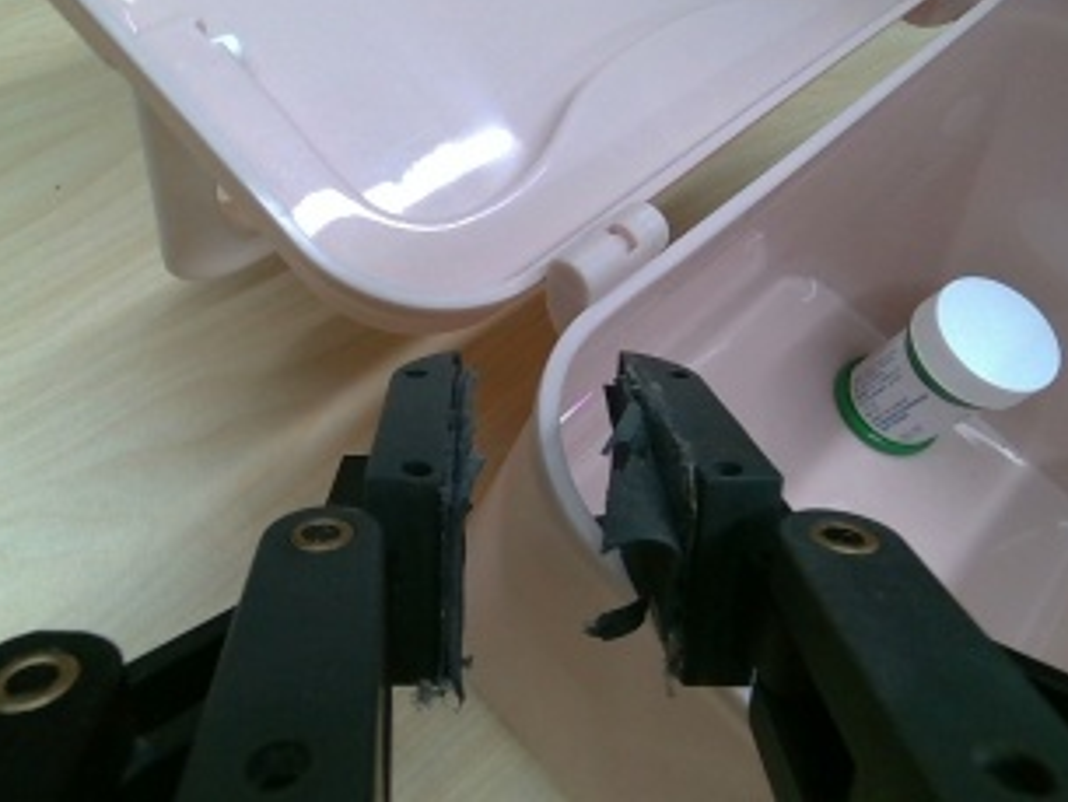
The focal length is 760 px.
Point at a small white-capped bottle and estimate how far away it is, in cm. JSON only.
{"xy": [968, 358], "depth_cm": 22.1}
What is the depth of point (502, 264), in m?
0.135
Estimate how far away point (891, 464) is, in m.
0.266
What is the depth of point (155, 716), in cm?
6.4
